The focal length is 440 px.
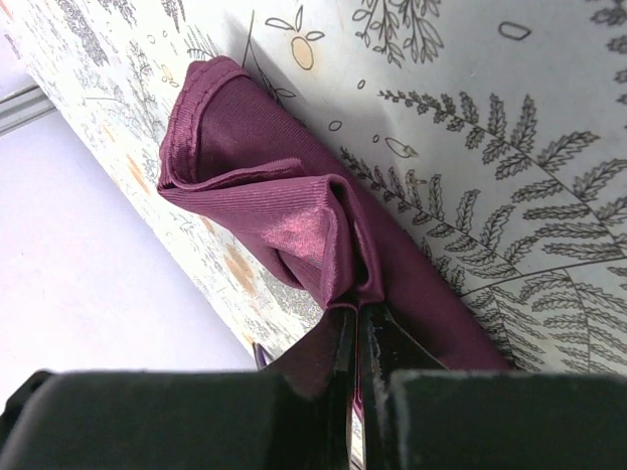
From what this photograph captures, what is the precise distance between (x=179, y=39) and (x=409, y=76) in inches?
4.32

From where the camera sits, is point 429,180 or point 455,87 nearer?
point 455,87

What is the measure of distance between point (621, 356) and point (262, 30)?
113 millimetres

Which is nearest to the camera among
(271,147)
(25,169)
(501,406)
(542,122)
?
(501,406)

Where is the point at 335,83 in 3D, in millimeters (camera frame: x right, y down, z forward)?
(5, -36, 103)

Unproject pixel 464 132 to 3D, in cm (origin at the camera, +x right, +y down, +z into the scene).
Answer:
(2.9, -1.9, 8.0)

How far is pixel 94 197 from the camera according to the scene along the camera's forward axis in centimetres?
71.9

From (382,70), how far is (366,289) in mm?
56

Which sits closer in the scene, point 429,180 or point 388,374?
point 388,374

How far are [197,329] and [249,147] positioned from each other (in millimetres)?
667

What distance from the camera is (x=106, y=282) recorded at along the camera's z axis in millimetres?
711

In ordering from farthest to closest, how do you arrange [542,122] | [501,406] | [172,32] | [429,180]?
1. [172,32]
2. [429,180]
3. [542,122]
4. [501,406]

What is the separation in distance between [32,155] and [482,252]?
2.515ft

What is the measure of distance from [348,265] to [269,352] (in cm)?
41.9

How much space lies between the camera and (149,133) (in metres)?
0.29

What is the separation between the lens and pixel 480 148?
79 mm

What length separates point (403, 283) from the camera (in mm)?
115

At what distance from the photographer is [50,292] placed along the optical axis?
0.69m

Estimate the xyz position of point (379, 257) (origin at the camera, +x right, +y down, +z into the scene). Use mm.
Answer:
(18, 6, 116)

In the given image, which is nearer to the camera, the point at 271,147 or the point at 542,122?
the point at 542,122

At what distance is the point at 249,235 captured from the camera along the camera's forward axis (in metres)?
0.15

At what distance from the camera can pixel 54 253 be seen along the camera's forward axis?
0.69m

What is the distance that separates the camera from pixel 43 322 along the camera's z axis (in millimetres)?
679
